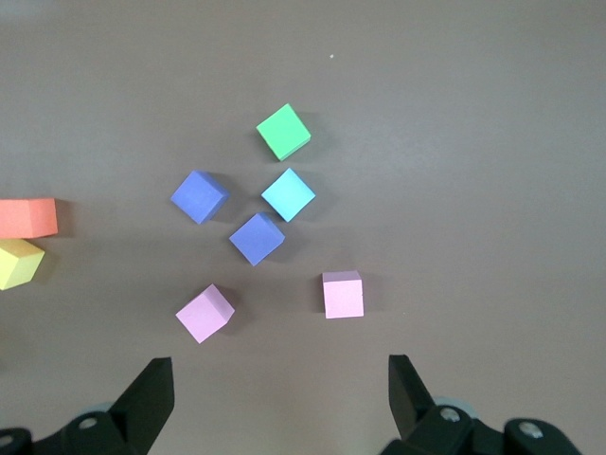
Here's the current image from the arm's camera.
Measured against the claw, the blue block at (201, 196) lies left.
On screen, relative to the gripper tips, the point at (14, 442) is lower.
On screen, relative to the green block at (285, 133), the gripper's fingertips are lower.
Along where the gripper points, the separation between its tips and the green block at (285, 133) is 408 mm.
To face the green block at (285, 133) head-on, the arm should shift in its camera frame up.
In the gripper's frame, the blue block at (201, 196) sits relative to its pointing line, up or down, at 62 mm up.
